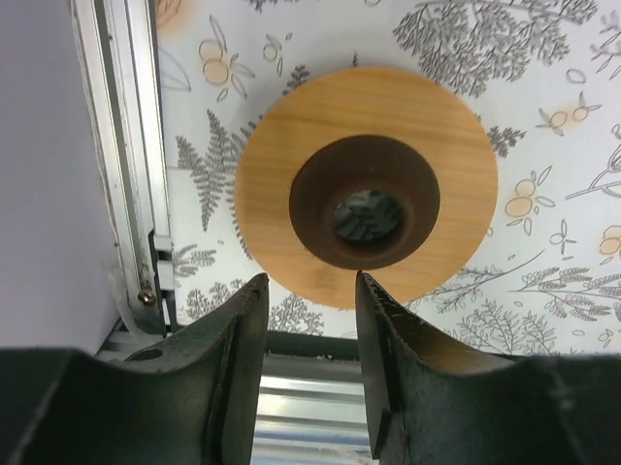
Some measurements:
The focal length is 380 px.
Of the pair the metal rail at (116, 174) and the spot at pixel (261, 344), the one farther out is the metal rail at (116, 174).
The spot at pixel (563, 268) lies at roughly 0.204 m from the camera.
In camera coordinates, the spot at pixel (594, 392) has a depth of 0.032 m.
